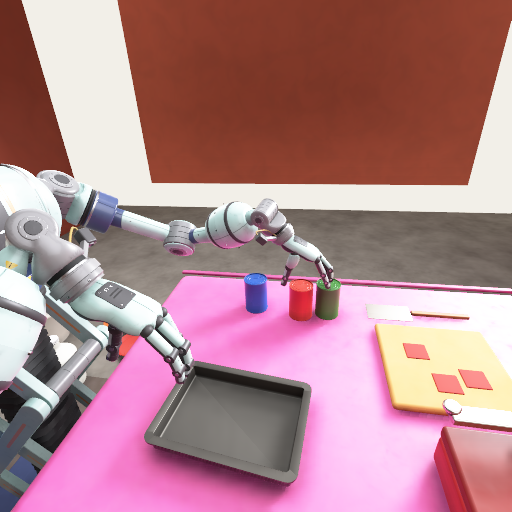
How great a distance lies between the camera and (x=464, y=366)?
0.712 m

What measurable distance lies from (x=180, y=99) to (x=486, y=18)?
13.583 feet

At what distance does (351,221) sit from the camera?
3670 millimetres

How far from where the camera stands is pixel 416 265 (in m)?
2.715

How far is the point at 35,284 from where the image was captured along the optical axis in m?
0.361

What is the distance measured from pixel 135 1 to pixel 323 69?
9.153 ft

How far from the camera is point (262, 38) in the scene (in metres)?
4.401

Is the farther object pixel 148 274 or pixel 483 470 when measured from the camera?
pixel 148 274

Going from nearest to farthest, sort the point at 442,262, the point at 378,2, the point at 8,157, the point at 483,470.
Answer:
the point at 483,470, the point at 442,262, the point at 8,157, the point at 378,2

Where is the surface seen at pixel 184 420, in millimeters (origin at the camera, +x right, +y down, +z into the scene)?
(-141, 325, 633)

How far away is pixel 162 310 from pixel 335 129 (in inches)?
193.85

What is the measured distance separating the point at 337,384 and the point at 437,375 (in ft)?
0.702

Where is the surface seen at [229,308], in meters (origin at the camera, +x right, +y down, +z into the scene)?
(-0.080, 0.159, 0.968)

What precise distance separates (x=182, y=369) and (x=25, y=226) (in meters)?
0.250

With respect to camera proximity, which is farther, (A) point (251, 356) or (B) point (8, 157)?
(B) point (8, 157)

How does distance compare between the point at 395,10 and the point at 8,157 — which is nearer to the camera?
the point at 8,157

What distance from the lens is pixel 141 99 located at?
5.054 metres

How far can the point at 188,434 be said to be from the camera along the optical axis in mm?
607

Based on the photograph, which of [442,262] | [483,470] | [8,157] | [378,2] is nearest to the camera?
[483,470]

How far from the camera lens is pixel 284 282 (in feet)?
2.852

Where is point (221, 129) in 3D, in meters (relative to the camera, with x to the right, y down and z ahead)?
(-0.544, -1.994, 5.046)

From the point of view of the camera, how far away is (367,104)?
453.7 cm

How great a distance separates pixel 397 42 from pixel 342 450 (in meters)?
5.044
